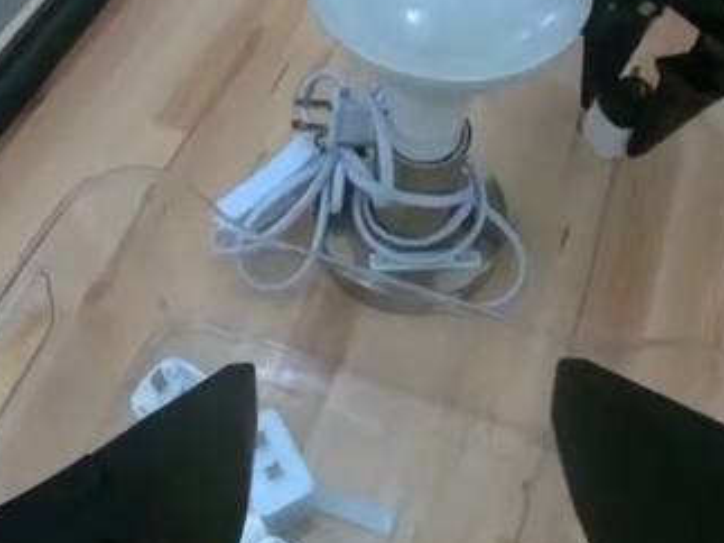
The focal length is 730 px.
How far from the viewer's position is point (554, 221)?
0.404 meters

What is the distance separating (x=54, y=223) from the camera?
0.390m

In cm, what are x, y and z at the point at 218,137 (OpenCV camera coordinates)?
(-8.4, -7.8, 42.3)

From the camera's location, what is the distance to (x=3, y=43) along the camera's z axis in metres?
0.443

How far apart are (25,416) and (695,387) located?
325 mm

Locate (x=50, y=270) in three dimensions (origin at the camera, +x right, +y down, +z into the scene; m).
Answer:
(-0.164, -0.001, 0.376)

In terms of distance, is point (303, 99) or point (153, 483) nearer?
point (153, 483)

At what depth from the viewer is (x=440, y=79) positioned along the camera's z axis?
0.227 metres

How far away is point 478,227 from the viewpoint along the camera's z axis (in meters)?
0.369

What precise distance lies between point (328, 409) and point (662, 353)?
17.1 cm

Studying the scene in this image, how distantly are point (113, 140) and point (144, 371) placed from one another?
14.7 centimetres

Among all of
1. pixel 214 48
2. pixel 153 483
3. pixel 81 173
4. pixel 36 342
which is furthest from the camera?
pixel 214 48

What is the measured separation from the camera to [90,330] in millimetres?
361

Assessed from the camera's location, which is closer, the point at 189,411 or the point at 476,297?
the point at 189,411

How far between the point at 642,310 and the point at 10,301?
0.326m

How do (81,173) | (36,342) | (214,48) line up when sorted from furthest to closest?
(214,48) → (81,173) → (36,342)

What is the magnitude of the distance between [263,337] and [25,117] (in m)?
0.204

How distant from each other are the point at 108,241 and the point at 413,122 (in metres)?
0.186

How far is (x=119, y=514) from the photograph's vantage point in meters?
0.061

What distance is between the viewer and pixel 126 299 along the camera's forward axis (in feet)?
1.216

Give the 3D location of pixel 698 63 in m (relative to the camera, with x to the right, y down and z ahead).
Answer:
(0.153, -0.095, 0.333)

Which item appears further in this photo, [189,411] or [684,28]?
[684,28]

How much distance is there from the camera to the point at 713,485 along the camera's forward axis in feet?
0.226
